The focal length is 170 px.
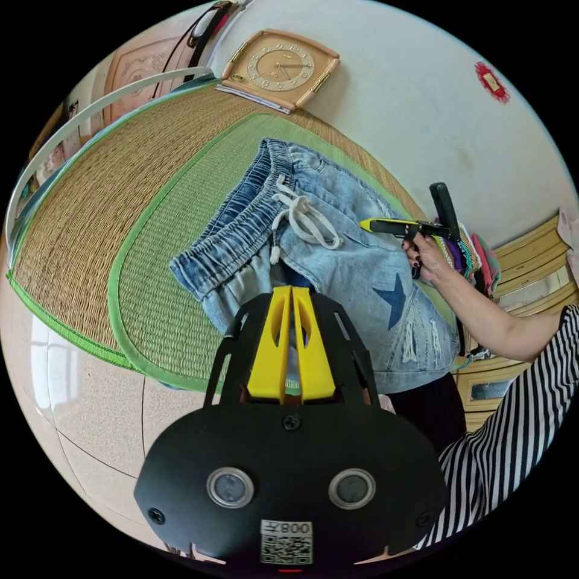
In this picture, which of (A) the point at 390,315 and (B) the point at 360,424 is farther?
(A) the point at 390,315

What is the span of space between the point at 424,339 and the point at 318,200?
0.47 m

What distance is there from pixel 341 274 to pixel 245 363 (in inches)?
7.81

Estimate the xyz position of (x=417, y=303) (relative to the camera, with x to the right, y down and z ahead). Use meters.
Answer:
(0.378, 0.023, 0.431)

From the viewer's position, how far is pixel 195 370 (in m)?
0.15

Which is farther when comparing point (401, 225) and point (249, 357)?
point (401, 225)

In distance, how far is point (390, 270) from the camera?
330mm

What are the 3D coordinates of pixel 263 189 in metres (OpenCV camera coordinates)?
(-0.047, -0.167, 0.234)

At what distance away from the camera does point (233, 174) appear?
238mm

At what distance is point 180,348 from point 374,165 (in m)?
1.01

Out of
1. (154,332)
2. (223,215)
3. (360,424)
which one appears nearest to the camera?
(360,424)

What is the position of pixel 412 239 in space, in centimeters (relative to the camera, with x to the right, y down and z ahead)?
(23.9, -11.4, 27.8)

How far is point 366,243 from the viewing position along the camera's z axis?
34.6 cm

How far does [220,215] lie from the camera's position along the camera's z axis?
0.643ft

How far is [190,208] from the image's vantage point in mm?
190

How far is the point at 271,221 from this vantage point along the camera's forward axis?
0.22 meters

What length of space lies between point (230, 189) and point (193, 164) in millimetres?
91

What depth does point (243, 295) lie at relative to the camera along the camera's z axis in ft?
0.56

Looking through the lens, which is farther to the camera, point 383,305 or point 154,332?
point 383,305

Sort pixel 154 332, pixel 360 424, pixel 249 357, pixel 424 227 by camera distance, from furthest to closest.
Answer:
pixel 424 227 → pixel 154 332 → pixel 249 357 → pixel 360 424

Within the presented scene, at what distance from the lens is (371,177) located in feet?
1.81

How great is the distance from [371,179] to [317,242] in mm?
552
